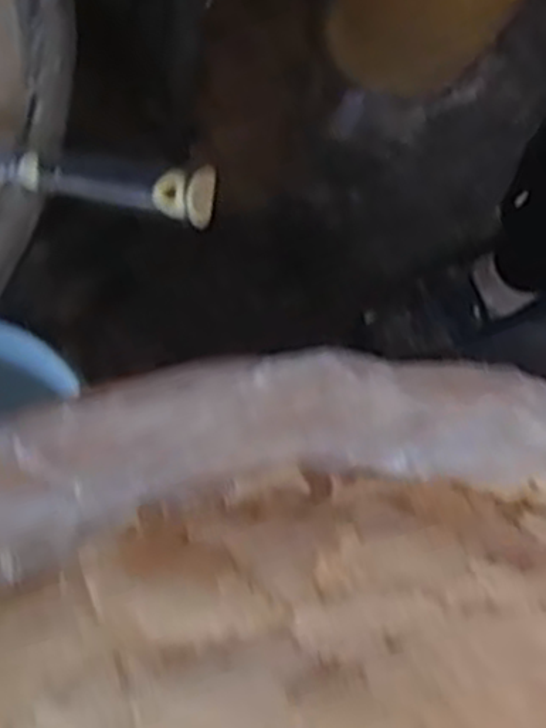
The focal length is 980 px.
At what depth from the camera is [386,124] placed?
3.371 feet

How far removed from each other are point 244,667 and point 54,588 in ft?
0.328

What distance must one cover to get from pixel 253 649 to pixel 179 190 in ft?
0.720

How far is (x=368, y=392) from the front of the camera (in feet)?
1.565

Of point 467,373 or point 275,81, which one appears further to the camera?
point 275,81

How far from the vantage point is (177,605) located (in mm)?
478

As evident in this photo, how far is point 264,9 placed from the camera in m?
0.939

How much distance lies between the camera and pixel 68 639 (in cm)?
47.0

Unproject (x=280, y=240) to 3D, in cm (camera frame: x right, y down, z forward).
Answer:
(0.7, -12.4, 97.5)

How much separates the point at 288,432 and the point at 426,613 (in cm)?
10.9

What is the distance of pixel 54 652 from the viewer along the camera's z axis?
0.469m

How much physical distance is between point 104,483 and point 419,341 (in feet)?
1.698

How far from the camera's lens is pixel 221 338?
3.170 feet

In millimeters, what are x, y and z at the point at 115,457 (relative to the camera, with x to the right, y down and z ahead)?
(-75, 44, 467)

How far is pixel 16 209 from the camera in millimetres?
522

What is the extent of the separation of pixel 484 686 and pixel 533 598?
48mm

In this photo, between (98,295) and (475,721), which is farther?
(98,295)

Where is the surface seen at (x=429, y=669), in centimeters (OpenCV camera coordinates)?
(7.4, 14.4, 48.1)

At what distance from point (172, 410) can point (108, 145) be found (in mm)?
503

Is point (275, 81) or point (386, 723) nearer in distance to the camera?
point (386, 723)

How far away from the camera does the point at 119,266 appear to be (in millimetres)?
925
